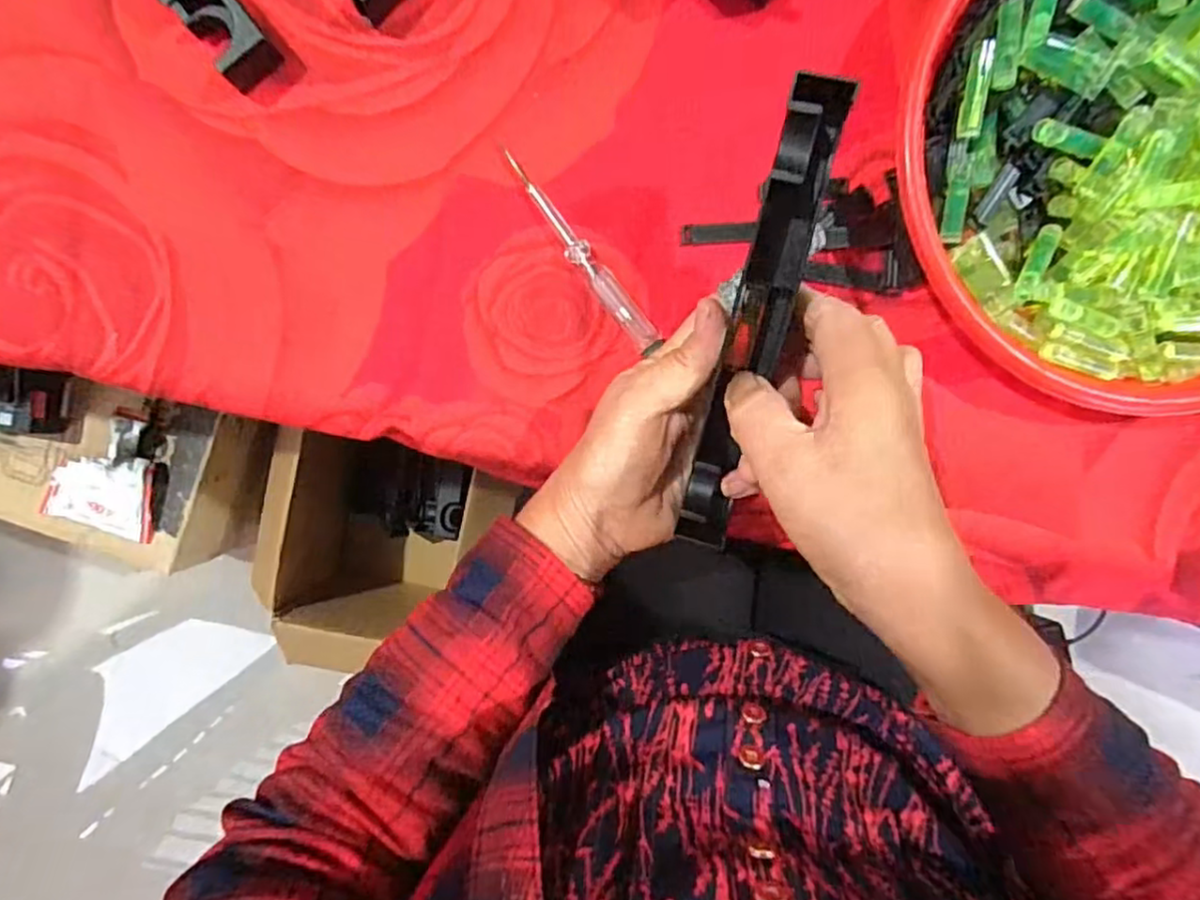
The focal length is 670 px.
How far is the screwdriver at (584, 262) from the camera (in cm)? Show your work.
Edges: (503, 151), (658, 348)
Physical size across the view ≈ 13.0 cm
Size in pixels = √((658 − 503)² + (348 − 151)²) = 251 px
Distance from the camera = focal length × physical size / size in pixels = 670 × 13.0 / 251 = 34.7 cm
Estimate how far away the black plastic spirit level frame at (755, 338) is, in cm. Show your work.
Edges: (827, 77), (704, 541)
Physical size across the view ≈ 20.8 cm
Size in pixels = √((827 − 704)² + (541 − 77)²) = 480 px
Distance from the camera = focal length × physical size / size in pixels = 670 × 20.8 / 480 = 29.0 cm
